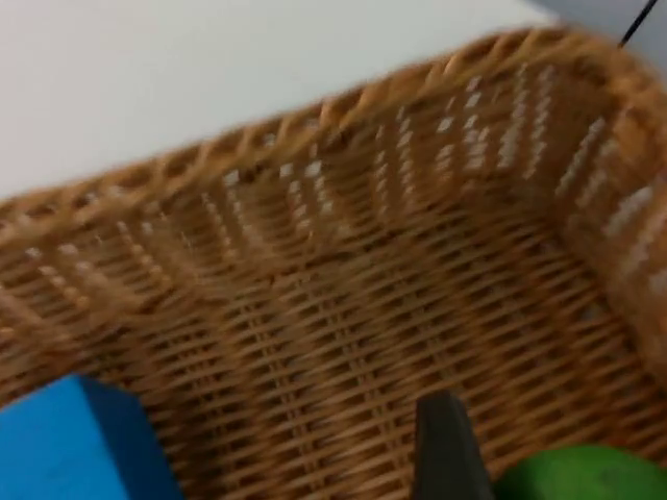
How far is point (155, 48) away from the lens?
10.18 inches

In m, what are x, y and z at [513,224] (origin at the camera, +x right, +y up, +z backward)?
(0.064, 0.016, -0.226)

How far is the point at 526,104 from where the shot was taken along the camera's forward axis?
0.700ft

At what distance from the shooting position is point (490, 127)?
0.711 ft

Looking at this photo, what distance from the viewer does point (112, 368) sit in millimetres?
210

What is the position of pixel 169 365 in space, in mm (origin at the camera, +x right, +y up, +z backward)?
(-54, -32, -210)

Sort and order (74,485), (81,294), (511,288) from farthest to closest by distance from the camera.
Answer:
(511,288), (81,294), (74,485)

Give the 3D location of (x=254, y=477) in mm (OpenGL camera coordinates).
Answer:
(-24, -65, -198)

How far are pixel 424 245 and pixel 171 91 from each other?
11.8 cm

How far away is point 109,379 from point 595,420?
0.157 meters

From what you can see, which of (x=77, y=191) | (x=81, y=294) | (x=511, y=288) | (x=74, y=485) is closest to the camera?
(x=74, y=485)

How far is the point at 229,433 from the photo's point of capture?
203 mm

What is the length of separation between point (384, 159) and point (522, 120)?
0.168ft

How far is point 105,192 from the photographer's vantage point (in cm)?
17.7

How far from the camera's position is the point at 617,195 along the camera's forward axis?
210mm

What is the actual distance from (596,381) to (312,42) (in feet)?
0.551

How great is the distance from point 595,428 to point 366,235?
9.7cm

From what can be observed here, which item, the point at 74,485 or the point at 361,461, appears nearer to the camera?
the point at 74,485

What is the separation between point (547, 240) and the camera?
22.4cm

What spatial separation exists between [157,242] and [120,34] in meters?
0.115

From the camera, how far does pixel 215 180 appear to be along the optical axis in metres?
0.186

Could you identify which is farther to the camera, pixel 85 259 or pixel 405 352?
pixel 405 352
